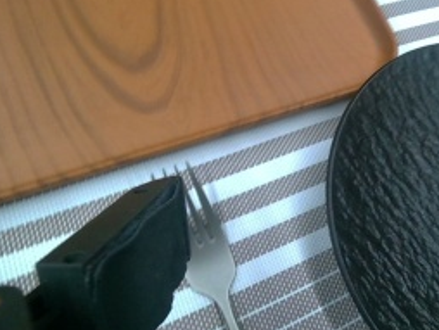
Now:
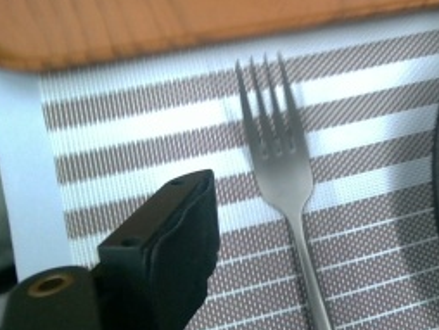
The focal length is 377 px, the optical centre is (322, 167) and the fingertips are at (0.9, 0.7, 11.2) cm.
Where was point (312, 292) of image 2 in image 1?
out of view
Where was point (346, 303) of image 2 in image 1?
out of view
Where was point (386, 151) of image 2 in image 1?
[294, 226]
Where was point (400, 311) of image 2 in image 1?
out of view
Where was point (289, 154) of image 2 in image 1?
[210, 244]
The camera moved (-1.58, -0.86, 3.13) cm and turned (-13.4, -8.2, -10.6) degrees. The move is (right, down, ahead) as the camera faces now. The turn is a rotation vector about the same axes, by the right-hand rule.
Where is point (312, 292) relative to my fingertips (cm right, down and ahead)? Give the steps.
Match in image 1: out of view, so can't triangulate
Estimated depth ~ 15.6 cm
Right of the camera = (x - centre x) * depth / focal length = (312 - 322) * 15.6 / 377 = -0.4 cm
Down from the camera = (y - centre y) * depth / focal length = (292 - 167) * 15.6 / 377 = 5.2 cm
Offset = (right, down, depth) - fingertips = (-0.4, 5.2, 15.6) - (0.9, 0.7, 11.2) = (-1.3, 4.5, 4.4) cm
Between the fingers? no
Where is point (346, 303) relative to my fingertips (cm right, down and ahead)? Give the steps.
Match in image 1: out of view, so can't triangulate
Estimated depth ~ 16.0 cm
Right of the camera = (x - centre x) * depth / focal length = (346 - 322) * 16.0 / 377 = 1.0 cm
Down from the camera = (y - centre y) * depth / focal length = (303 - 167) * 16.0 / 377 = 5.8 cm
Offset = (right, down, depth) - fingertips = (1.0, 5.8, 16.0) - (0.9, 0.7, 11.2) = (0.1, 5.1, 4.8) cm
Between the fingers? no
